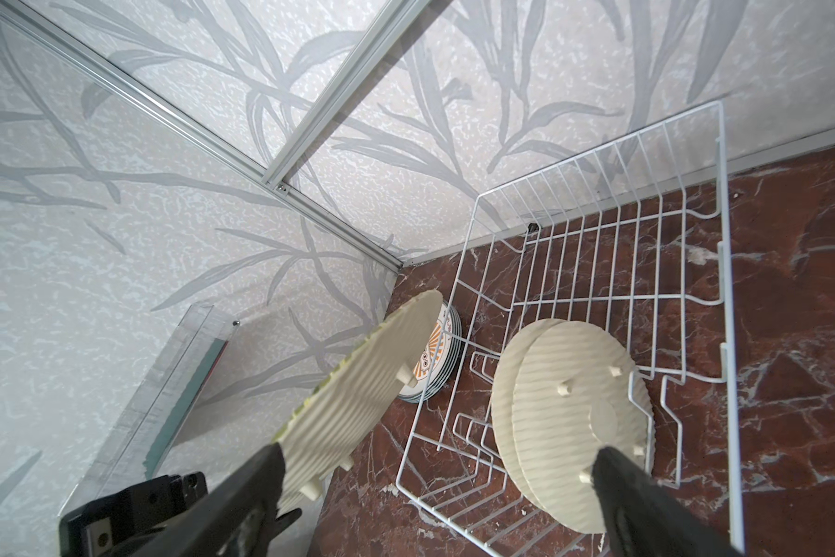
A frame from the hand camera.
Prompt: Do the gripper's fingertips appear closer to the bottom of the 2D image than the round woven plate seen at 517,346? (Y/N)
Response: Y.

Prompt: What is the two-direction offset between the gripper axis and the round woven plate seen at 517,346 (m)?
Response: The gripper should go 0.08 m right and 0.11 m down.

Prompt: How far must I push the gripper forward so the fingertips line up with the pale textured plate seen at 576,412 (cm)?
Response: Around 14 cm forward.

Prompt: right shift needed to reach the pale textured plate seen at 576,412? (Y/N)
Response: Y

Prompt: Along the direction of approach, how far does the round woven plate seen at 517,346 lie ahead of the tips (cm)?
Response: 19 cm.

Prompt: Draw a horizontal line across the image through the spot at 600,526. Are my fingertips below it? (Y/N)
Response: N.

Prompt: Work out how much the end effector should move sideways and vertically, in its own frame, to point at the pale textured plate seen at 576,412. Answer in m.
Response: Shift 0.13 m right and 0.14 m down.

